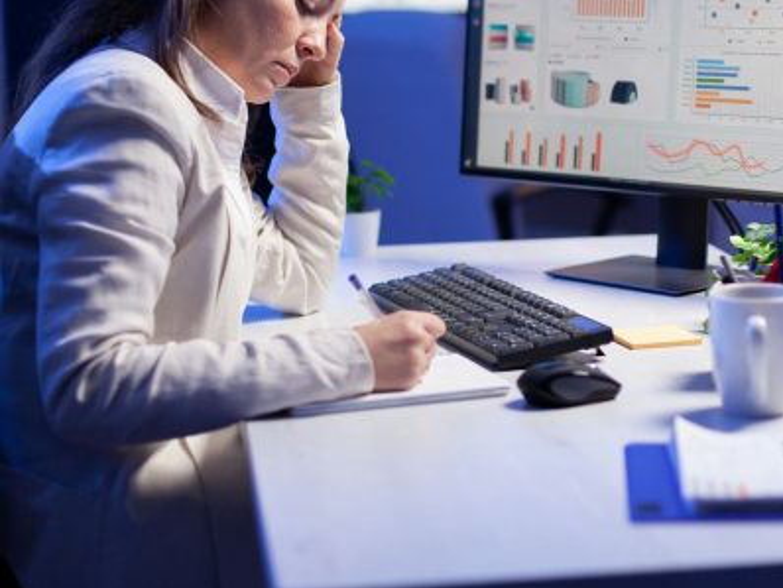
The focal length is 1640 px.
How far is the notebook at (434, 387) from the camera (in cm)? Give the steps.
Edge pixels: (290, 410), (508, 388)
Actual size ≈ 19.6 cm
Size in the image = sqrt((508 - 290)^2 + (410 - 388)^2) = 219 px
Depth = focal length * actual size / size in the image = 1640 * 19.6 / 219 = 146.8 cm
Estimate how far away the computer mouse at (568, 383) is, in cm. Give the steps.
Edge pixels: (522, 394), (619, 382)
Actual size ≈ 8.7 cm
Size in the image = sqrt((619 - 522)^2 + (394 - 382)^2) = 98 px
Depth = focal length * actual size / size in the image = 1640 * 8.7 / 98 = 145.6 cm
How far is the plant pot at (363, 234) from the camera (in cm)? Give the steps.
Edge pixels: (362, 211), (361, 258)
Actual size ≈ 6.3 cm
Size in the image = sqrt((362 - 361)^2 + (258 - 211)^2) = 47 px
Depth = focal length * actual size / size in the image = 1640 * 6.3 / 47 = 219.8 cm
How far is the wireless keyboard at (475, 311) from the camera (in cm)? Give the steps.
Edge pixels: (368, 291), (612, 338)
Actual size ≈ 26.2 cm
Size in the image = sqrt((612 - 368)^2 + (338 - 291)^2) = 248 px
Depth = focal length * actual size / size in the image = 1640 * 26.2 / 248 = 173.3 cm
